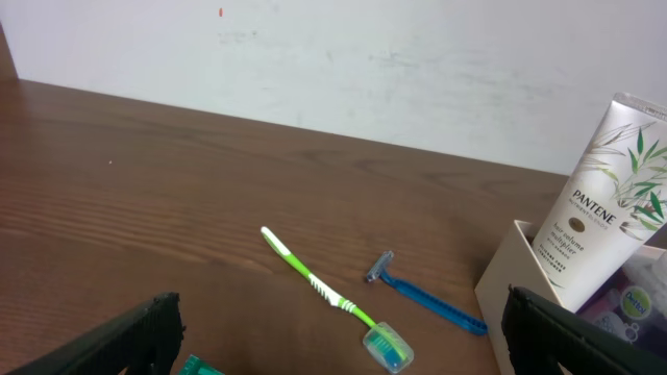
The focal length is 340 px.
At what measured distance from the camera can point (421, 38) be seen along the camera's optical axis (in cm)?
53.0

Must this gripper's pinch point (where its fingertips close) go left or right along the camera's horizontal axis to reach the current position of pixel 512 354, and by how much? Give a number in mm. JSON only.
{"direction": "right", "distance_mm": 49}

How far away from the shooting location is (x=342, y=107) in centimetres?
59.4

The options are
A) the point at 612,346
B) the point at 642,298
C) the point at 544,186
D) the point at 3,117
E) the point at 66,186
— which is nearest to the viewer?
the point at 612,346

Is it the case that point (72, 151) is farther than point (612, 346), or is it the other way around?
point (72, 151)

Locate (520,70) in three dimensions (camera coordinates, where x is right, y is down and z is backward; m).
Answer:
(0.299, -0.192, -0.546)

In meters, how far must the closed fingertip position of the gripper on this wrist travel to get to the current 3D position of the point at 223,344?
0.20

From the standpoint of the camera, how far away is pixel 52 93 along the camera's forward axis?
570 millimetres

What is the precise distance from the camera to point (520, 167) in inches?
25.09

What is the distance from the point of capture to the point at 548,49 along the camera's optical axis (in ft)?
1.73

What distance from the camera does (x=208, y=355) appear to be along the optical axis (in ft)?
0.80

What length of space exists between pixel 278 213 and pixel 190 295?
14.2cm

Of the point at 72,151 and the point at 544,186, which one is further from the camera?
the point at 544,186

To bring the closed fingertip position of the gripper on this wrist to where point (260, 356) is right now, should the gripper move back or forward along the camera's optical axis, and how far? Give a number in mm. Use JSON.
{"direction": "forward", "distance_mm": 155}

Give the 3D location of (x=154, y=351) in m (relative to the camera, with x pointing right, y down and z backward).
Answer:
(-0.045, 0.040, -0.083)

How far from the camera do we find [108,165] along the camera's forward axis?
16.72 inches

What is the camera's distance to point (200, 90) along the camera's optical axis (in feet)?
1.94

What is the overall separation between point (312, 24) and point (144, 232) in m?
0.39

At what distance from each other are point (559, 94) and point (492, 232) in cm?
30.1

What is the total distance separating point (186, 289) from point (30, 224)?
17.6 centimetres

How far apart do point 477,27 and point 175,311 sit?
1.882 ft

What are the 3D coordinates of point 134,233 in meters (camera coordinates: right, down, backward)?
(-0.200, 0.045, -0.333)

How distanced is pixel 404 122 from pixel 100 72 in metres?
0.54

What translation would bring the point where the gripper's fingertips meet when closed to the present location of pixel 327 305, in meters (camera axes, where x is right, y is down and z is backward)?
(-0.007, 0.070, -0.204)

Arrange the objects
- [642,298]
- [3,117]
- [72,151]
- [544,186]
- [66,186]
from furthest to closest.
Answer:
[544,186] → [3,117] → [72,151] → [66,186] → [642,298]

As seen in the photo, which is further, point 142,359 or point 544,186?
point 544,186

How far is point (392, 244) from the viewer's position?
1.270ft
